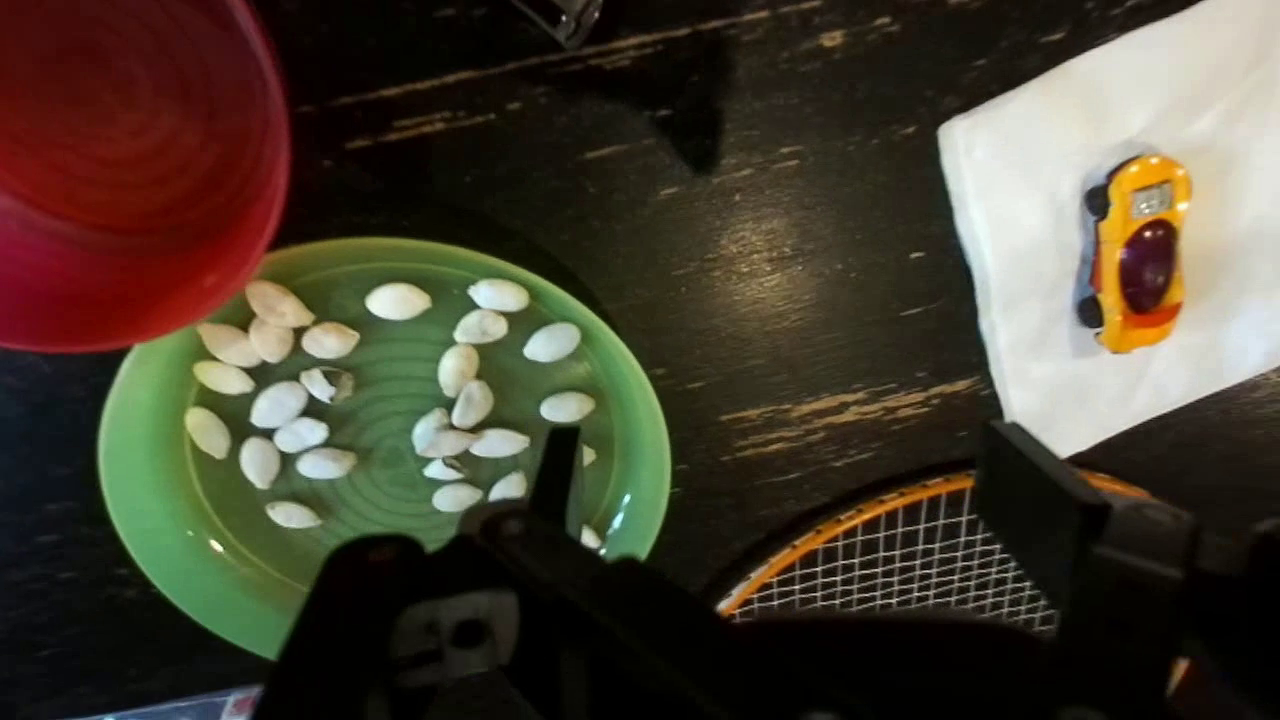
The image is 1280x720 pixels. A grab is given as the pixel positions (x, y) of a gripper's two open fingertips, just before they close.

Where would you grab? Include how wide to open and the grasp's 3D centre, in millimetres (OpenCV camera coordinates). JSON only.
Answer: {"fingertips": [[1064, 278], [1195, 229]], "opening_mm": 49, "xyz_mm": [175, -40, 265]}

